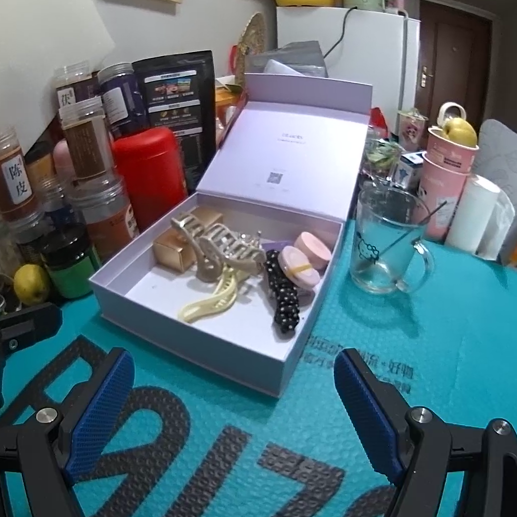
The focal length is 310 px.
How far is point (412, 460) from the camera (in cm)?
5.6
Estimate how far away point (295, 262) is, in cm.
32.9
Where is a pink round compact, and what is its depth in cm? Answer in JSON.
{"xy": [314, 248], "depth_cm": 36.2}
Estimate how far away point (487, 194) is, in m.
0.328
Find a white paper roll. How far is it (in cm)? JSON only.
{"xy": [480, 194], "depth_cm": 33.6}
